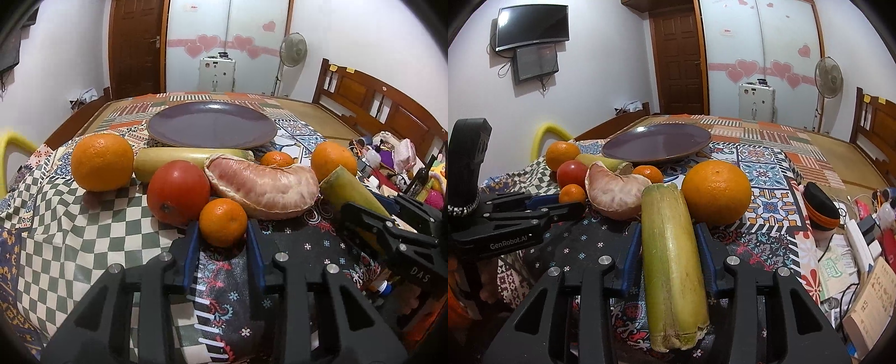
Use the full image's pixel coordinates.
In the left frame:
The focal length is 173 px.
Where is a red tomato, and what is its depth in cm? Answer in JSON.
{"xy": [178, 192], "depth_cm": 10.9}
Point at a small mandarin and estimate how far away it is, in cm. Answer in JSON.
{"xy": [224, 222], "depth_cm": 10.5}
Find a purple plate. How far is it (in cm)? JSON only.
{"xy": [212, 128], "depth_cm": 25.4}
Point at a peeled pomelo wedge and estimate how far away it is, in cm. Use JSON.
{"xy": [263, 187], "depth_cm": 12.6}
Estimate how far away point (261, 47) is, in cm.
164.0
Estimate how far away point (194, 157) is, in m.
0.15
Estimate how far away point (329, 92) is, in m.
1.25
